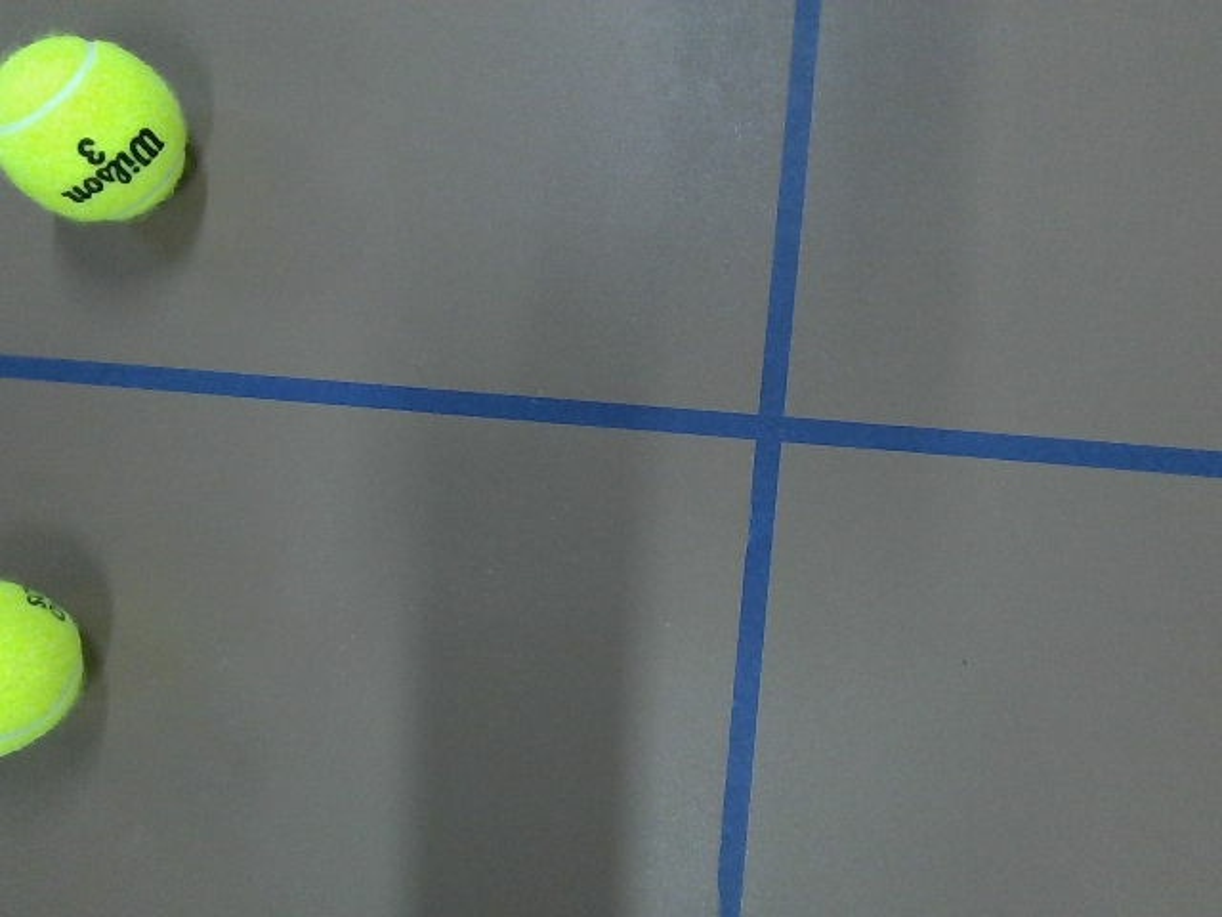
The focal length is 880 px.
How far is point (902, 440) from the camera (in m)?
0.349
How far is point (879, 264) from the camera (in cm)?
35.0
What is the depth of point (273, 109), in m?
0.375
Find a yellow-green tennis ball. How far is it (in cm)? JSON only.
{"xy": [90, 119], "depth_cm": 32.0}
